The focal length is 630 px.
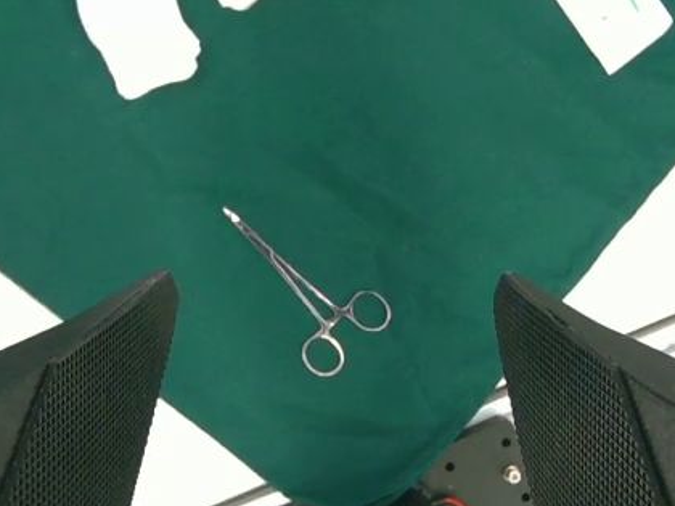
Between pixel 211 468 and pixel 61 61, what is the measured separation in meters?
0.268

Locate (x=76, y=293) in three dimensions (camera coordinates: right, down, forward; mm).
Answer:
(-160, 24, 385)

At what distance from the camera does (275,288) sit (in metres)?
0.398

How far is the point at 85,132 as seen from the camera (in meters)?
0.374

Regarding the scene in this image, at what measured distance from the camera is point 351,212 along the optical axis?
398 mm

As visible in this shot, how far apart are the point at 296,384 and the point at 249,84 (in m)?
0.191

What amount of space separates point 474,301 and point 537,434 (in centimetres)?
29.8

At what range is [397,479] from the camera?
405 millimetres

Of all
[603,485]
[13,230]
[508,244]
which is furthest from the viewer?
[508,244]

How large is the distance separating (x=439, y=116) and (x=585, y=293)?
0.155 metres

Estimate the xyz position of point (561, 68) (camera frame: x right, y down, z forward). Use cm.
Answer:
(14.7, -12.1, 40.1)

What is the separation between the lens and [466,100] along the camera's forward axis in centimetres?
39.7

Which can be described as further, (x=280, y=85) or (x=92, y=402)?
(x=280, y=85)

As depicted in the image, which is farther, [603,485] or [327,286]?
[327,286]

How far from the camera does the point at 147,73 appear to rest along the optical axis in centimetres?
36.7

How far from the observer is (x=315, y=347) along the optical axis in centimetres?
40.5

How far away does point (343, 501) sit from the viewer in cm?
40.8

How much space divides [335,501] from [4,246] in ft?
0.852

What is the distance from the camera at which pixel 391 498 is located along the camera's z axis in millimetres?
383

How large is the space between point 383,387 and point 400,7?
24.3 centimetres

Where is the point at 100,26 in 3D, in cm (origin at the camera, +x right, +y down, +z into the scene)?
(-13.9, -13.3, 35.8)

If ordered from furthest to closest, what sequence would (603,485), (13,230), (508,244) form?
(508,244) → (13,230) → (603,485)
